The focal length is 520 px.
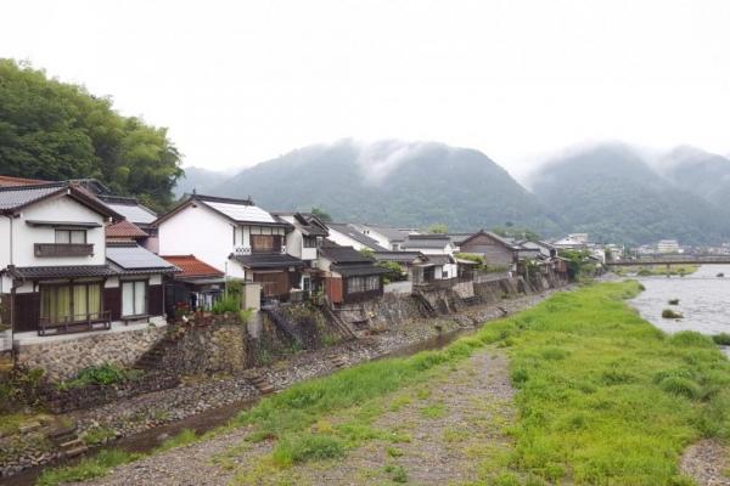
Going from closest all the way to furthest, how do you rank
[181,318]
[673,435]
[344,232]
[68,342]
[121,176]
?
[673,435] < [68,342] < [181,318] < [121,176] < [344,232]

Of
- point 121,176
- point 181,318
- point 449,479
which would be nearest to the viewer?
point 449,479

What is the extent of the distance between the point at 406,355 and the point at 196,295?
500 inches

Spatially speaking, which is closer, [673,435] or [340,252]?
[673,435]

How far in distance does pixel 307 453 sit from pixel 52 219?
12.7 metres

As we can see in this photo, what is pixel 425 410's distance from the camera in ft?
57.9

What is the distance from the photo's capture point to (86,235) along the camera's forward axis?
19859mm

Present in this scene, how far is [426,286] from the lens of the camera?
44.7 m

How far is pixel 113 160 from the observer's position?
45219 millimetres

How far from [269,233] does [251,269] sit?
403cm

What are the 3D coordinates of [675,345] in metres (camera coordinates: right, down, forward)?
(17.11, 5.66, 28.38)

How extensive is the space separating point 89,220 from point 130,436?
27.5 ft

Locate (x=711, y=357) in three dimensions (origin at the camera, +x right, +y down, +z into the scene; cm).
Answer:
(1669, 555, 2486)

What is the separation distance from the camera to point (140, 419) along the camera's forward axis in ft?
57.8

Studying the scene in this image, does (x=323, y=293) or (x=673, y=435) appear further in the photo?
(x=323, y=293)

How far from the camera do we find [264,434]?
15703mm

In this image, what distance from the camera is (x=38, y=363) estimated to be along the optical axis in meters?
17.4

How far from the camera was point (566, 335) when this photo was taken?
105ft

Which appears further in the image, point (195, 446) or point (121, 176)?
point (121, 176)

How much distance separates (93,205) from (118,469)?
10387mm

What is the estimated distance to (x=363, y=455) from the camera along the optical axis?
45.4ft

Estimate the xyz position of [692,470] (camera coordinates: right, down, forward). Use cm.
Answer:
(807, 561, 1268)

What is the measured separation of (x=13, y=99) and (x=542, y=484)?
39092 mm
